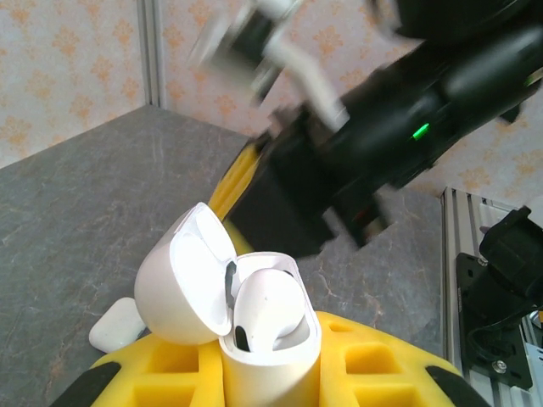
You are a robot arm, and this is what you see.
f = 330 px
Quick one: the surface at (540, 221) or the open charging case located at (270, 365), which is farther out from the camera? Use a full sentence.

Of the two, the open charging case located at (270, 365) and the surface at (540, 221), the farther is the surface at (540, 221).

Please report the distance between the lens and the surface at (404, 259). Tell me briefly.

The surface at (404, 259) sits 50.3 cm from the camera.

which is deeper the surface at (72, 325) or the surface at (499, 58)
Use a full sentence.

Of the surface at (72, 325) and the surface at (499, 58), the one with the larger depth is the surface at (72, 325).

